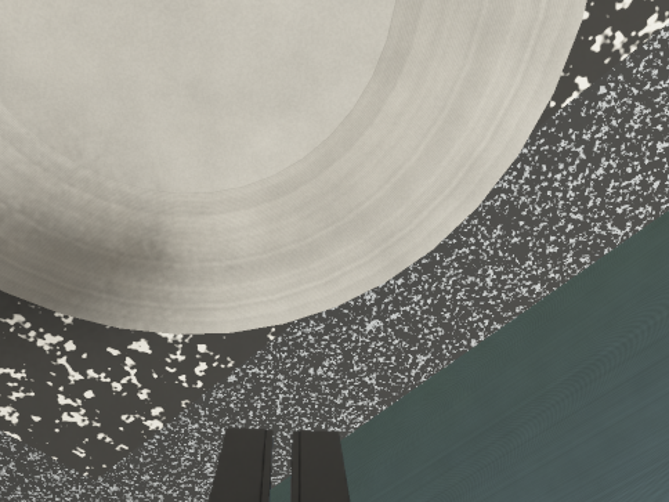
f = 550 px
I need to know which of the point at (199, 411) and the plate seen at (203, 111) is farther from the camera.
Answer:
the point at (199, 411)
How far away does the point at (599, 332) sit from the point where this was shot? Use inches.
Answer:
around 23.9in
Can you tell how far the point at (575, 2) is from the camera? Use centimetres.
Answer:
around 15.3cm
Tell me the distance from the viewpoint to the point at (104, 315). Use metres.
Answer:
around 0.191m
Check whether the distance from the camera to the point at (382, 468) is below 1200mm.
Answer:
yes
